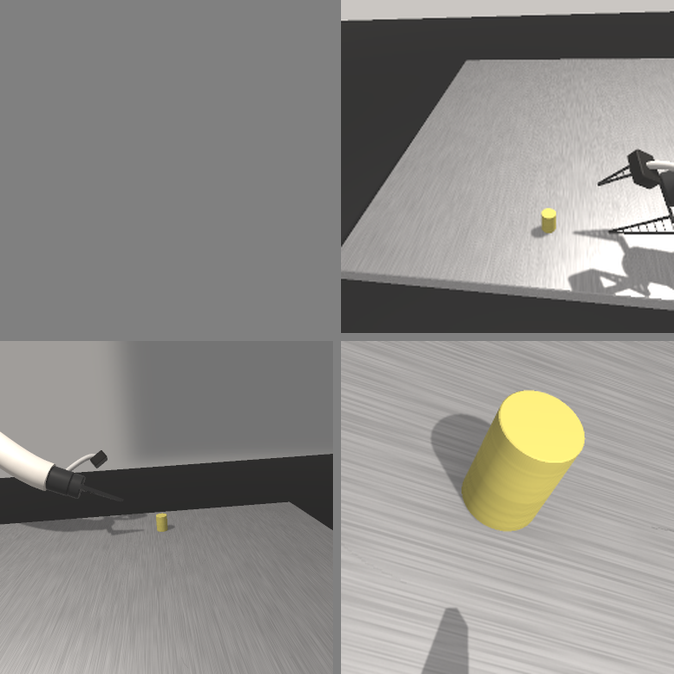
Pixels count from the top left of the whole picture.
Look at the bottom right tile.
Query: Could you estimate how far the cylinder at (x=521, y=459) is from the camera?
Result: The cylinder at (x=521, y=459) sits about 208 mm away.
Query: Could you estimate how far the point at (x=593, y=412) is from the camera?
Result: The point at (x=593, y=412) sits about 295 mm away.
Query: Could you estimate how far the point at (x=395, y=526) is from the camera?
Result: The point at (x=395, y=526) sits about 226 mm away.
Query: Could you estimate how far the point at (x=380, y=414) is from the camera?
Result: The point at (x=380, y=414) sits about 252 mm away.
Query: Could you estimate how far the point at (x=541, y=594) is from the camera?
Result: The point at (x=541, y=594) sits about 232 mm away.
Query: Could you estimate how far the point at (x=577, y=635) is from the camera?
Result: The point at (x=577, y=635) sits about 228 mm away.
